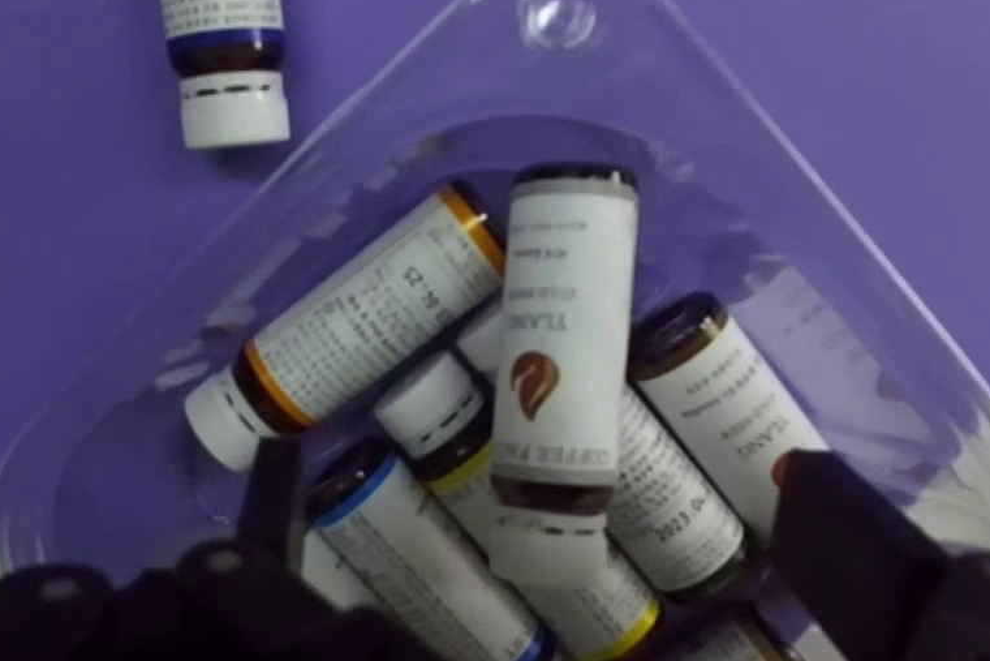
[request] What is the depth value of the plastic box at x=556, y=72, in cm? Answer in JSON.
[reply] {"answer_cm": 20.5}
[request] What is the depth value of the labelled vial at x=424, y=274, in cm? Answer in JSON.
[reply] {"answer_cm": 19.2}
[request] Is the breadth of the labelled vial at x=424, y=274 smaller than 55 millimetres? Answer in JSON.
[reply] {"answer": true}
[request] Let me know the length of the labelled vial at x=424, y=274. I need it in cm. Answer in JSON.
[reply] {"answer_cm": 7.6}
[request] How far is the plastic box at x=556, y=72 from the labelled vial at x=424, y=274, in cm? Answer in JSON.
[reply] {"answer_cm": 5.5}
